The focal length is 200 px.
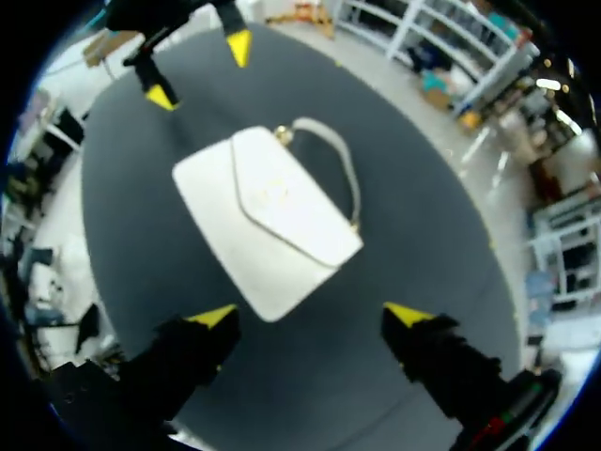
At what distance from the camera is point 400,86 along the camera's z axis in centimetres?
158.3

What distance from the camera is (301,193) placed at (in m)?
0.205

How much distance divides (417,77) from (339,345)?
290.2cm

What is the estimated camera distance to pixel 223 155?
0.660 ft

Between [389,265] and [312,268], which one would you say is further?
[389,265]

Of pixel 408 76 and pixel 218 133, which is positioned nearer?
pixel 218 133

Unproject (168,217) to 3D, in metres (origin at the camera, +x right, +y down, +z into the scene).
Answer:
(-0.193, -0.022, 0.224)

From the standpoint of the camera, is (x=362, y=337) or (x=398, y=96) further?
(x=398, y=96)

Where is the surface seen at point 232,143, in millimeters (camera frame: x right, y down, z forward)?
(-92, -108, 209)

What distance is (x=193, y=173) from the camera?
18.8 cm

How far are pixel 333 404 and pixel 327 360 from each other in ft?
0.256

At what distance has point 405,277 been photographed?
10.26 inches

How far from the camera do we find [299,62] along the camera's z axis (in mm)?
348

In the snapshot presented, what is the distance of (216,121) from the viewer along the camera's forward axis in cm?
27.2

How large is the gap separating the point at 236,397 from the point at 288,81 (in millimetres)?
547

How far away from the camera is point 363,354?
0.739 ft

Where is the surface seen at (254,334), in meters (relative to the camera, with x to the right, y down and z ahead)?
(-0.066, 0.120, 0.211)

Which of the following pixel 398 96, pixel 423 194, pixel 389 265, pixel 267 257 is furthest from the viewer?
pixel 398 96

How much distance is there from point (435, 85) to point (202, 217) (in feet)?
7.804

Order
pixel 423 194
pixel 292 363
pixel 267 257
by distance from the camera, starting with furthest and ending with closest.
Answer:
1. pixel 423 194
2. pixel 292 363
3. pixel 267 257

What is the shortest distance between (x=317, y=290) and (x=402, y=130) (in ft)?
1.132

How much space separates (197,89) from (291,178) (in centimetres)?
33.1

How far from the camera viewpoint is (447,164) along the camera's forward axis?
1.110ft
